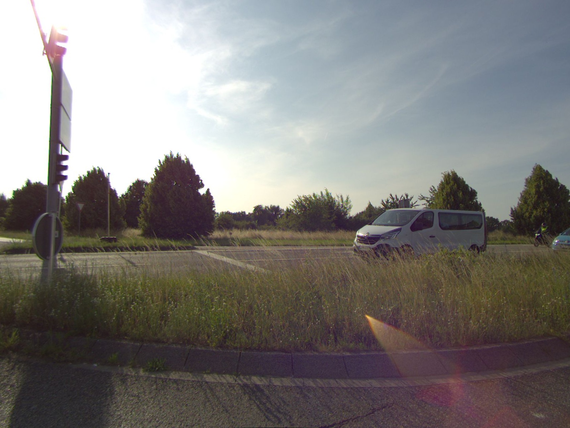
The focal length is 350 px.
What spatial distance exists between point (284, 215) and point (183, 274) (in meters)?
50.0

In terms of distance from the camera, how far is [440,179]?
41.8 meters

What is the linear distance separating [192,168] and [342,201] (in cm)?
2847

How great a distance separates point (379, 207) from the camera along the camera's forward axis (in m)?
57.6

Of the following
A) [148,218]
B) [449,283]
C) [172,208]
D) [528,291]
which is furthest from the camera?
[148,218]

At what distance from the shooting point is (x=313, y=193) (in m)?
54.2

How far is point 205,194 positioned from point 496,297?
97.8ft

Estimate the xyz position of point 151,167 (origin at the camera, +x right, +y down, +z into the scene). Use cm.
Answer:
(-1182, -399, 3075)

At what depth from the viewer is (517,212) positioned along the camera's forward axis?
47772 mm

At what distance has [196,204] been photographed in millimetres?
31529

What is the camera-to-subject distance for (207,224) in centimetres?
3393

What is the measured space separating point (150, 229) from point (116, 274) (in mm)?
27612

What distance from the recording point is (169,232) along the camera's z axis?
30485mm

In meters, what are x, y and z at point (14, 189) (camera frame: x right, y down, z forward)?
(-37.63, -3.21, 47.48)

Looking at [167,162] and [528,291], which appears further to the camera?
[167,162]

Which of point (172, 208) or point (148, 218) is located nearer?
point (172, 208)

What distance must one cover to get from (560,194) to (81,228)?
58057mm

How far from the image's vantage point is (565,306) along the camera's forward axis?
17.7 ft

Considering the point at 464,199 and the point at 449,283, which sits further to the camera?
the point at 464,199

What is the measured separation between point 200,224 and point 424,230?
23575mm

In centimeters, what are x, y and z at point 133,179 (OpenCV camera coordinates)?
(-2408, -527, 5471)

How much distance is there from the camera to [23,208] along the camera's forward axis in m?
46.7

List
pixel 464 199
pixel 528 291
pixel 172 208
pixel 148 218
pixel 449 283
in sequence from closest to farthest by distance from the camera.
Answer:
pixel 449 283
pixel 528 291
pixel 172 208
pixel 148 218
pixel 464 199
